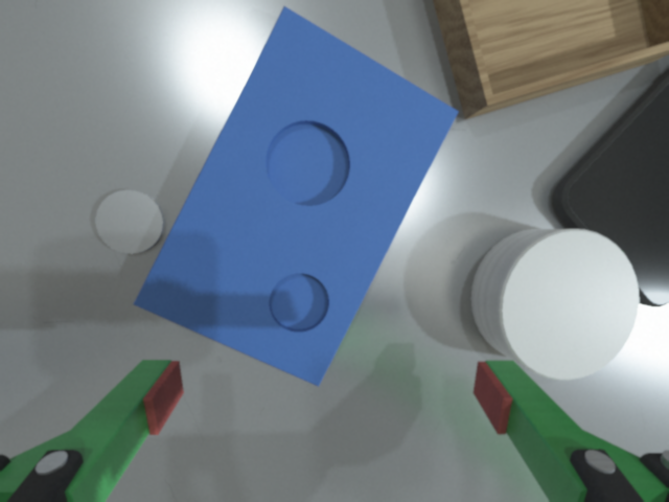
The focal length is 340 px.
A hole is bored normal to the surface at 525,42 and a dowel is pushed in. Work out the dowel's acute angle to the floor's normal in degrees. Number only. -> 0
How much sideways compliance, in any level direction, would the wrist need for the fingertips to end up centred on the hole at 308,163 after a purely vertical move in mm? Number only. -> 69
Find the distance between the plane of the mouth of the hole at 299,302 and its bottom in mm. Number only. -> 4
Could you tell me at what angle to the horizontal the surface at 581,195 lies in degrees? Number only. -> 0
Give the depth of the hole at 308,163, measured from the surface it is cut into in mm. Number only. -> 4
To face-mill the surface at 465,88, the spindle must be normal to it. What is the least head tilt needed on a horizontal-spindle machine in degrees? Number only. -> 0
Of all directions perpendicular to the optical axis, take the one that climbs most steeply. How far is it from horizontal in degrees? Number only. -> 8
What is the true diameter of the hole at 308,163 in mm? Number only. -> 32
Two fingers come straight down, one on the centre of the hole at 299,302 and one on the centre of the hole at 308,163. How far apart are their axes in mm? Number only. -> 54
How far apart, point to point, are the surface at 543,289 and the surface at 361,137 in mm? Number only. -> 91
